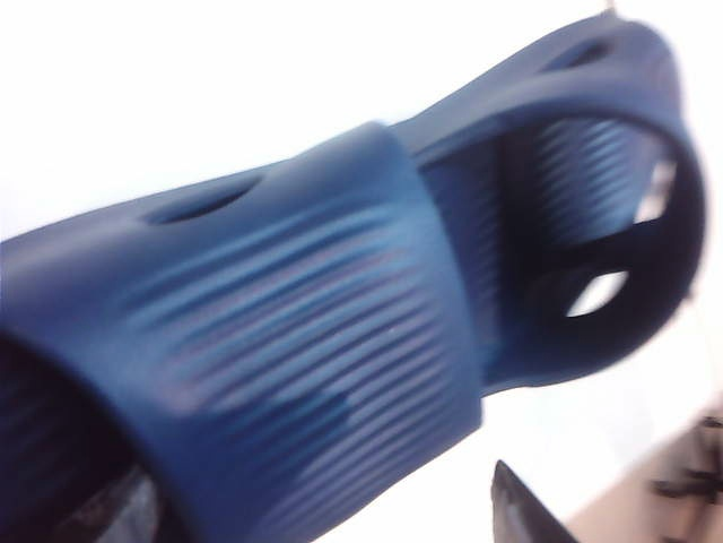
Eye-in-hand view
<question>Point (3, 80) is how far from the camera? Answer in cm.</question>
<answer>approximately 15.5 centimeters</answer>
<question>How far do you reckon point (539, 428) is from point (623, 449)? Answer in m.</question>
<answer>approximately 0.129 meters</answer>
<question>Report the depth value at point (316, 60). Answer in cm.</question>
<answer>approximately 22.0 centimeters</answer>
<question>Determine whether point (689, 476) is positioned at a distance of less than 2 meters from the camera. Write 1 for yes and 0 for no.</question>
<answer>0</answer>
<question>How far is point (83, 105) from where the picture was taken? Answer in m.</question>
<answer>approximately 0.169 meters</answer>
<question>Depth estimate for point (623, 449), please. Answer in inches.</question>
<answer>approximately 17.0 inches</answer>
